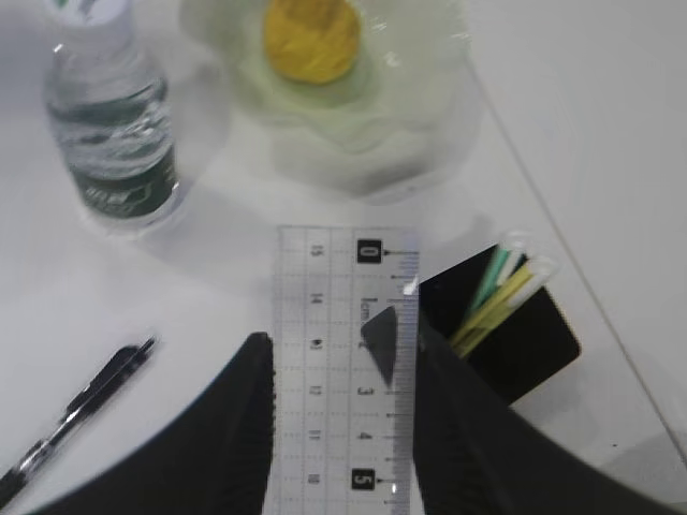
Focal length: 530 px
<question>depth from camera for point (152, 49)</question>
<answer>Roughly 40.9cm</answer>
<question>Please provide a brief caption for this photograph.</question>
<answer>Gripper above a pale table with assorted objects</answer>
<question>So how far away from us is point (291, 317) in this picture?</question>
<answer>Roughly 12.3cm</answer>
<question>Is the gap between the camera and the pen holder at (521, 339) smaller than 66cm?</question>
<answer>Yes</answer>
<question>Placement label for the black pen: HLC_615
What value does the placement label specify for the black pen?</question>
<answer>The placement label specifies HLC_615.</answer>
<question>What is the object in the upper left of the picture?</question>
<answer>It is a clear bottle with a white cap.</answer>
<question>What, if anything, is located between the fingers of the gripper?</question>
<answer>A strip marked with numbers, resembling a ruler.</answer>
